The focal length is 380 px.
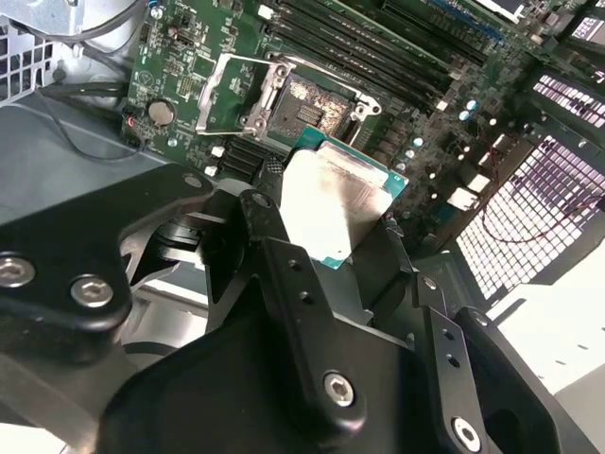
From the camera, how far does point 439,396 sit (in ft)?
0.233

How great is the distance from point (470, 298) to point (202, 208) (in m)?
0.255

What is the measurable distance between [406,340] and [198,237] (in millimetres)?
63

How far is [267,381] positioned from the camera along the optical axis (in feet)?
0.216

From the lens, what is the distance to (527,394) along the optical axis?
0.089 meters

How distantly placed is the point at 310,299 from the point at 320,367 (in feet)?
0.060

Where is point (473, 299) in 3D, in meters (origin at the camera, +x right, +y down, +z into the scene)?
(0.134, 0.058, 0.291)

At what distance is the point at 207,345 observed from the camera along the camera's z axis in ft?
0.219

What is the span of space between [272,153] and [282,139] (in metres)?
0.016

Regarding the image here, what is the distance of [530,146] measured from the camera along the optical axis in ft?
0.952

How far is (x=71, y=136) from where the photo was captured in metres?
0.304

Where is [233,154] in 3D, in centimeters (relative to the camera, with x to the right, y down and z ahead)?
(-6.0, -6.2, 33.2)

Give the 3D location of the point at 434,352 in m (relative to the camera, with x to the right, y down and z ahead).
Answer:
(0.030, 0.028, 0.083)

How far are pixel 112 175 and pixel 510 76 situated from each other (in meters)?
0.323

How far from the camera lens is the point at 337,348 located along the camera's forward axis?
0.069m

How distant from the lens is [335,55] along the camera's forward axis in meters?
0.285

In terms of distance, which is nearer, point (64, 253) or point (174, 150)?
point (64, 253)

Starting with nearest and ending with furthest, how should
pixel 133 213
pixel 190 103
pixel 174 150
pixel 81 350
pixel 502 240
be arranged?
1. pixel 81 350
2. pixel 133 213
3. pixel 502 240
4. pixel 190 103
5. pixel 174 150

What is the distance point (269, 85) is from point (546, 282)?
0.775 ft

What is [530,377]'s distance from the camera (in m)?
0.094

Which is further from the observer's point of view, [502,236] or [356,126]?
[356,126]

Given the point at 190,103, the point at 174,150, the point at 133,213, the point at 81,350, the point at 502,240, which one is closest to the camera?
the point at 81,350

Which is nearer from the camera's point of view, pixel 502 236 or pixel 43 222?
pixel 43 222
